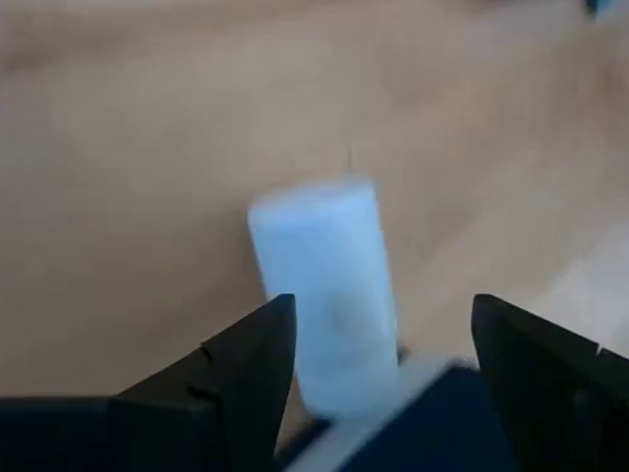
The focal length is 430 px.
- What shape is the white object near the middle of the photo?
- It is roughly a cylinder.
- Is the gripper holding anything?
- No, it does not appear to be gripping anything.
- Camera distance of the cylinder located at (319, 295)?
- That's 14 cm.
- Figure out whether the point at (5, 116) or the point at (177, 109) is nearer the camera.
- The point at (5, 116) is nearer the lens.
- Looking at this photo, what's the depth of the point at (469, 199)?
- Estimated at 20 cm.
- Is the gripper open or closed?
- The gripper is open, with a clear gap between its two black fingers.
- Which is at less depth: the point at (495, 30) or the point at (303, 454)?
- The point at (303, 454), by the look of it.
